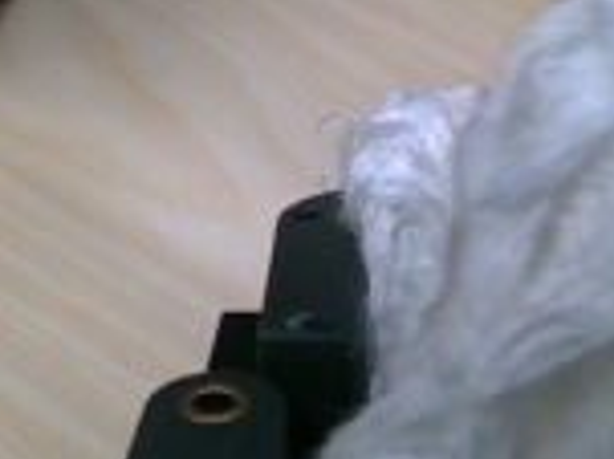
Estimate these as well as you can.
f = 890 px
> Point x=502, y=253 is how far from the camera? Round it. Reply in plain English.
Close to 0.06 metres.
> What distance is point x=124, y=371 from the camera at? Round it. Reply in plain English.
It's roughly 0.14 metres from the lens.
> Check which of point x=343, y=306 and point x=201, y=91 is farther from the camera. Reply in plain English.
Point x=201, y=91 is further.
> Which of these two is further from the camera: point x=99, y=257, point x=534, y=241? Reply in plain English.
Point x=99, y=257 sits farther back.
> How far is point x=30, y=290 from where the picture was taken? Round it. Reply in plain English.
Maybe 0.15 metres.
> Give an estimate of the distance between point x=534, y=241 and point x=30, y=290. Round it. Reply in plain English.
~0.11 metres
